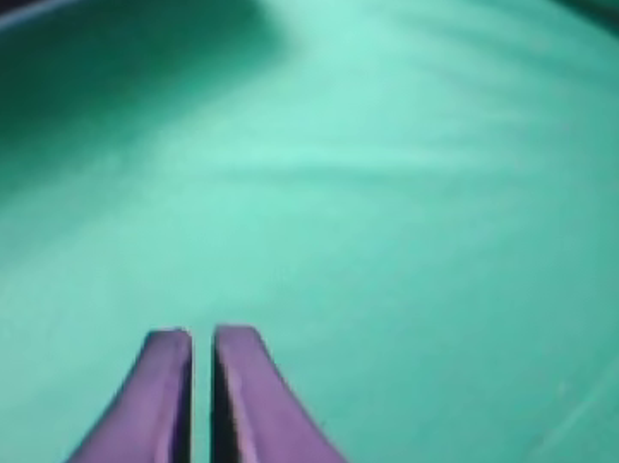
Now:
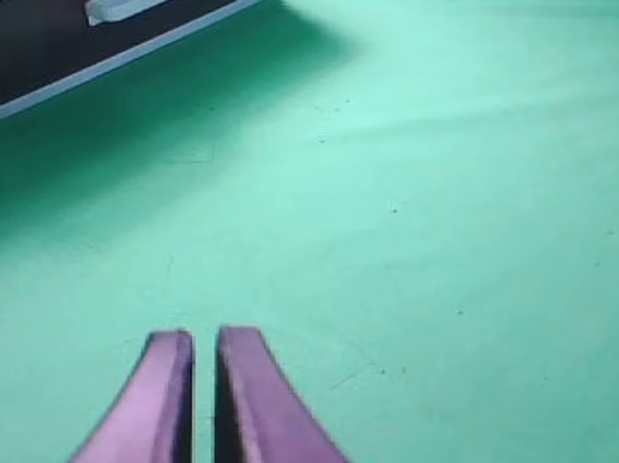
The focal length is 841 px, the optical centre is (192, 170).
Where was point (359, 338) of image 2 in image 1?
hidden
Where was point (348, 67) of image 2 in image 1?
[277, 72]
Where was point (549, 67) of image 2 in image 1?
[467, 123]
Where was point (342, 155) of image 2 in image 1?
[248, 197]
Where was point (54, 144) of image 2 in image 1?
out of view
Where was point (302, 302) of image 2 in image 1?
hidden
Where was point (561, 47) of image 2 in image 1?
[485, 97]
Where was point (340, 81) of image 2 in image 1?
[266, 91]
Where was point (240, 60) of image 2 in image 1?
[172, 35]
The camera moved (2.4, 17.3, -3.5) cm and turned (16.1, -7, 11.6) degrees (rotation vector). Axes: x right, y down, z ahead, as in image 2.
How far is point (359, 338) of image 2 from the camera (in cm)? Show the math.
Match in image 1: hidden, so can't triangulate
Depth ≈ 43.4 cm
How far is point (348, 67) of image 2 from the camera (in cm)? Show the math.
Match in image 1: (277, 72)
Lens distortion: small
Corrected for the turn = (277, 72) rotated by (-16.1, 7, -11.6) degrees = (385, 283)
Disparity in y = 283 − 67 = 216 px
Pixels from centre = 283 − 170 = 113 px
Depth = (focal length × move down − pixels from centre × move ahead) ÷ disparity = (841 × 17.3 − 113 × (-3.5)) ÷ 216 = (14549.3 − (-395.5)) ÷ 216 = 14944.8 ÷ 216 = 69.2 cm
